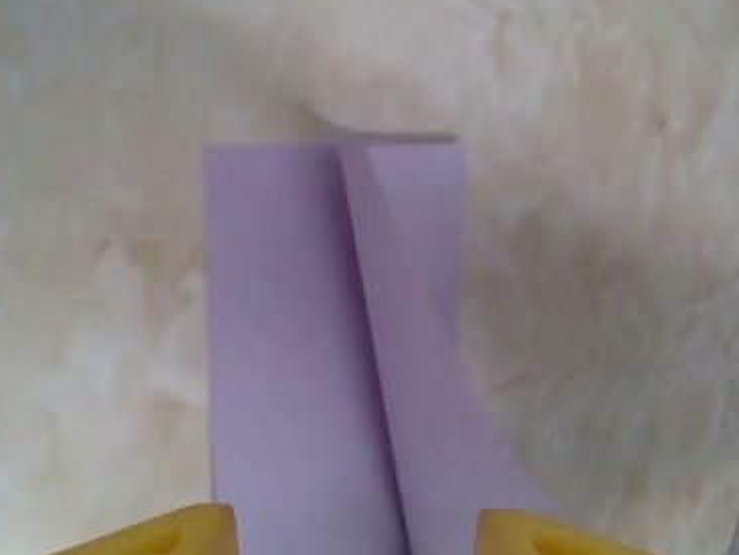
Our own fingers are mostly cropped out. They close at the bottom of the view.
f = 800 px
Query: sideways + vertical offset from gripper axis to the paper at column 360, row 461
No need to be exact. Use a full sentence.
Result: In the gripper's frame, pointing the fingers straight at the paper at column 360, row 461 calls for a shift of 1 mm right and 88 mm down.
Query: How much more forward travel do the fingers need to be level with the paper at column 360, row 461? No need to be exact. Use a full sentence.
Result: Projected onto the approach axis, the distance from the fingertips to the paper comes to 118 mm.
